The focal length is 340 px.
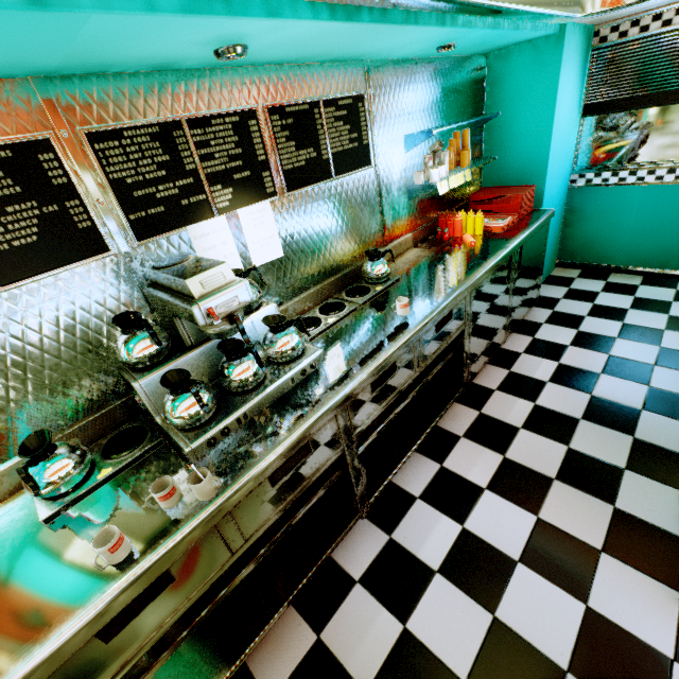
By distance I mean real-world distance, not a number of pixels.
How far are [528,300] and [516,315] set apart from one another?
0.39m

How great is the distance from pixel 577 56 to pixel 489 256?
252 centimetres

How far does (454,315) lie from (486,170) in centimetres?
256

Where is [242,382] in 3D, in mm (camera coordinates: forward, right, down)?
(1632, -467, 207)

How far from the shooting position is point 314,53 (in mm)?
1880

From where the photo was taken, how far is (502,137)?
379cm

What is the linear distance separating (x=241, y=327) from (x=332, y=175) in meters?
1.55

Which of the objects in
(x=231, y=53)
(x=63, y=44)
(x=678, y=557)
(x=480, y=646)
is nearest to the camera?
(x=63, y=44)

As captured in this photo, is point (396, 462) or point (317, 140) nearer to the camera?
point (317, 140)

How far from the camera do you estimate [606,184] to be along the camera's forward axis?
4.16 m

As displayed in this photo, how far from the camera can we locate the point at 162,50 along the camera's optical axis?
4.25 ft

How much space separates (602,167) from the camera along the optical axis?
13.5 ft

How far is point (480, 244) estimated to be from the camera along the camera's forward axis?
314 cm

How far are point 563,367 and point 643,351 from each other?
2.51 ft

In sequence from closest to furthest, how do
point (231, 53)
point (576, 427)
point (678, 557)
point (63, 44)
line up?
point (63, 44), point (231, 53), point (678, 557), point (576, 427)

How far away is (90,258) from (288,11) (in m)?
1.30

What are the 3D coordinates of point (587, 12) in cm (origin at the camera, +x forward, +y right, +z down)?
(271, 198, -262)

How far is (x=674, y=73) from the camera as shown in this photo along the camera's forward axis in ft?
11.1

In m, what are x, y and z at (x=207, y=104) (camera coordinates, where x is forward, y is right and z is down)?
(1.75, -0.68, -1.21)

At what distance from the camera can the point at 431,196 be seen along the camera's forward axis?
3.46m

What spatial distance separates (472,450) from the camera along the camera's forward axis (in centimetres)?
265

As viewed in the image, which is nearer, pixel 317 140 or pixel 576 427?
pixel 317 140

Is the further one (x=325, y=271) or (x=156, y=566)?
(x=325, y=271)
